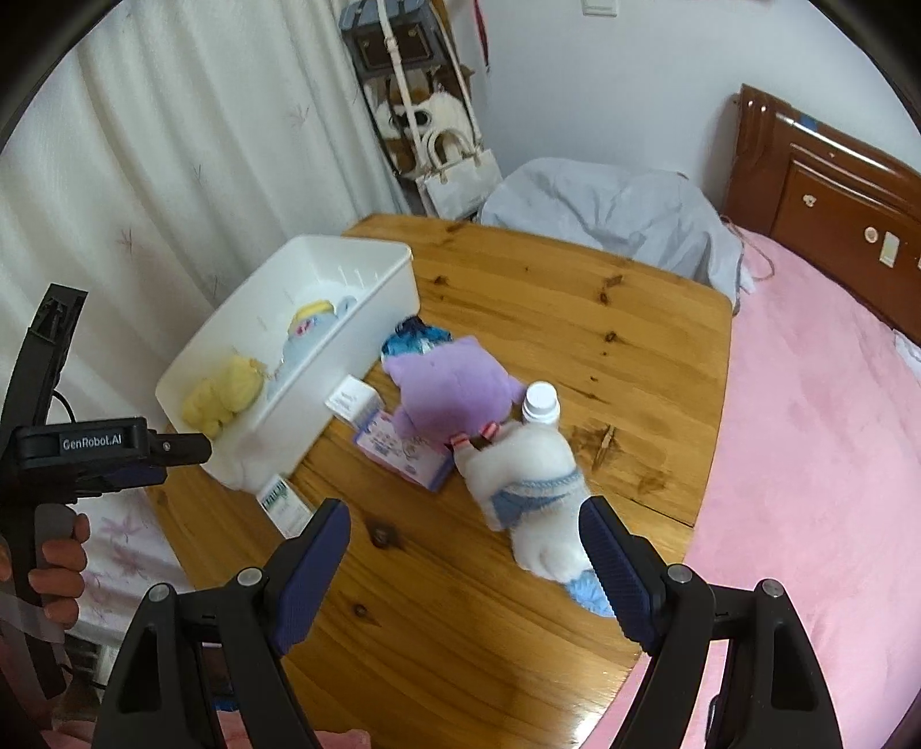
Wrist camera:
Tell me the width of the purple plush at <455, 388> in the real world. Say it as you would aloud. ninety-three millimetres
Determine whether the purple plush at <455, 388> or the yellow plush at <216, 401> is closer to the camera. the purple plush
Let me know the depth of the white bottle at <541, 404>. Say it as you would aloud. two hundred sixty-seven millimetres
